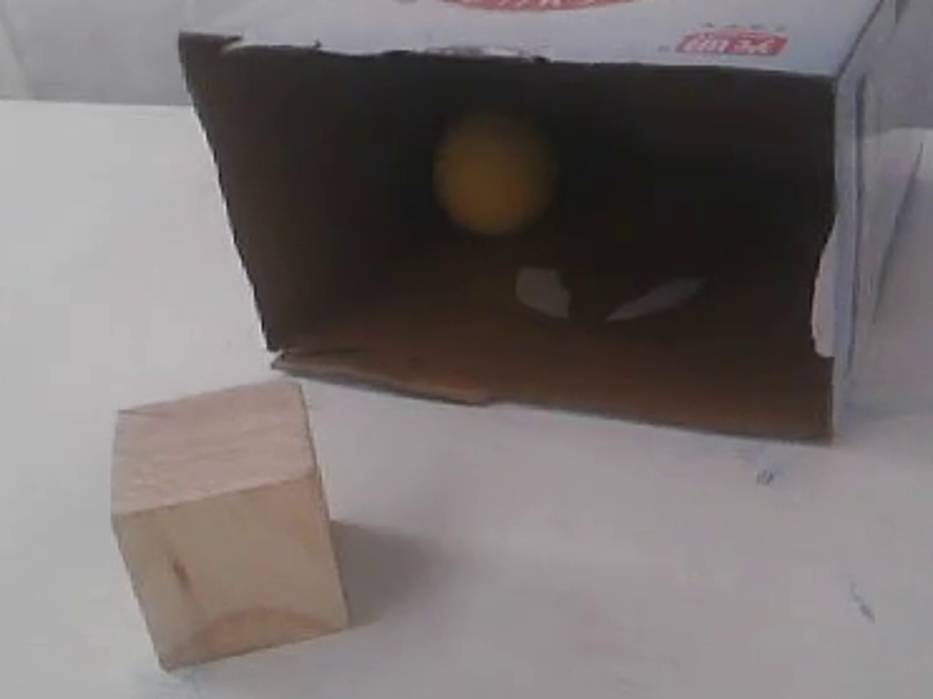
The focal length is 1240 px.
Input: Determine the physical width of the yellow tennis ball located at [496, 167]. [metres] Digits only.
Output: 0.057
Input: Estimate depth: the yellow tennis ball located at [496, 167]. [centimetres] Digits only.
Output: 58.2
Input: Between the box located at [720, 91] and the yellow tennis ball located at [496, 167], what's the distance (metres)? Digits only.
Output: 0.208
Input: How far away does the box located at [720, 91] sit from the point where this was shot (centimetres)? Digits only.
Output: 38.4
